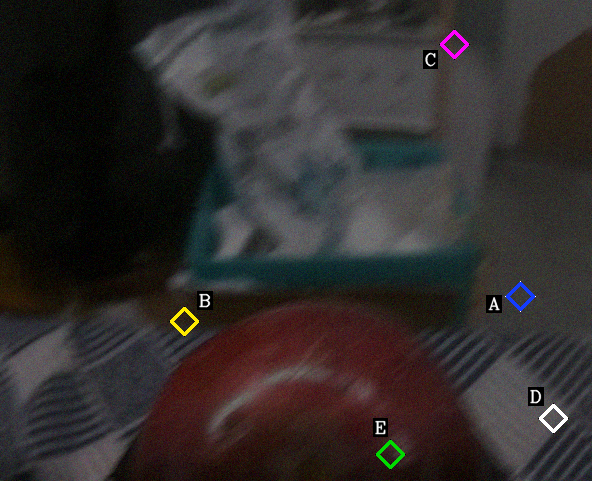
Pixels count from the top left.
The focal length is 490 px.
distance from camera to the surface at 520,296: 102.0 centimeters
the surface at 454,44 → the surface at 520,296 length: 58.5 centimeters
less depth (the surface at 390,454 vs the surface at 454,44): the surface at 390,454
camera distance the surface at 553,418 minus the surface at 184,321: -45.9 centimeters
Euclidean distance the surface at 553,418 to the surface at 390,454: 34.3 centimeters
